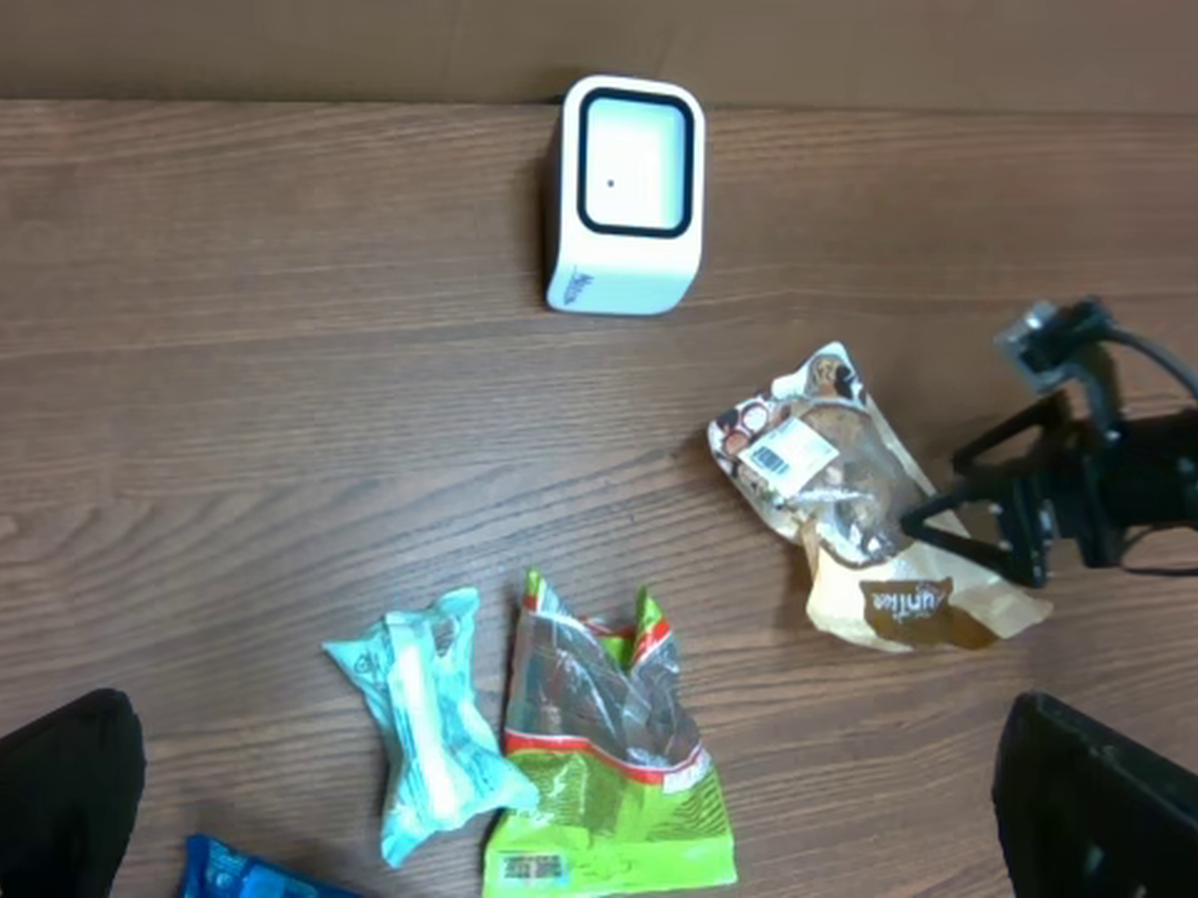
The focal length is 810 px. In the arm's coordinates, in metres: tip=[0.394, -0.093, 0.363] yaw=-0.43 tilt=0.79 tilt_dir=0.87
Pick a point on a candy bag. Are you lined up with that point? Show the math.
Candy bag: pixel (457, 782)
Spot straight below the gripper: (381, 703)
Offset right in the image ≈ 0.040 m
Offset up in the image ≈ -0.036 m
Image right, in the arm's axes = (cos(yaw), sin(yaw)) = (cos(-0.43), sin(-0.43)) = (0.909, -0.417)
Image up, in the arm's axes = (-sin(yaw), cos(yaw)) = (0.417, 0.909)
Move = offset right × image right + offset up × image up = 0.040 × (0.909, -0.417) + (-0.036) × (0.417, 0.909) = (0.021, -0.049) m
New position = tip + move = (0.394, -0.093) + (0.021, -0.049) = (0.415, -0.142) m
Length of the move = √(0.021² + (-0.049)²) = 0.053 m
Lined up (within 0.02 m)? 0.053 ≥ 0.02, so no
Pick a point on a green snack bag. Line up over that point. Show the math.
Green snack bag: pixel (622, 831)
Spot straight below the gripper: (381, 703)
Offset right in the image ≈ 0.130 m
Offset up in the image ≈ -0.063 m
Image right, in the arm's axes = (cos(yaw), sin(yaw)) = (cos(-0.43), sin(-0.43)) = (0.909, -0.417)
Image up, in the arm's axes = (-sin(yaw), cos(yaw)) = (0.417, 0.909)
Move = offset right × image right + offset up × image up = 0.130 × (0.909, -0.417) + (-0.063) × (0.417, 0.909) = (0.092, -0.111) m
New position = tip + move = (0.394, -0.093) + (0.092, -0.111) = (0.486, -0.204) m
Length of the move = √(0.092² + (-0.111)²) = 0.144 m
Lined up before the move (within 0.02 m)? 0.144 ≥ 0.02, so no
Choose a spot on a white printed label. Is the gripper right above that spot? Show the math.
White printed label: pixel (789, 452)
Spot straight below the gripper: (381, 703)
Offset right in the image ≈ 0.236 m
Offset up in the image ≈ 0.150 m
Image right, in the arm's axes = (cos(yaw), sin(yaw)) = (cos(-0.43), sin(-0.43)) = (0.909, -0.417)
Image up, in the arm's axes = (-sin(yaw), cos(yaw)) = (0.417, 0.909)
Move = offset right × image right + offset up × image up = 0.236 × (0.909, -0.417) + 0.150 × (0.417, 0.909) = (0.277, 0.038) m
New position = tip + move = (0.394, -0.093) + (0.277, 0.038) = (0.671, -0.055) m
Length of the move = √(0.277² + 0.038²) = 0.280 m
Lined up (within 0.02 m)? 0.280 ≥ 0.02, so no
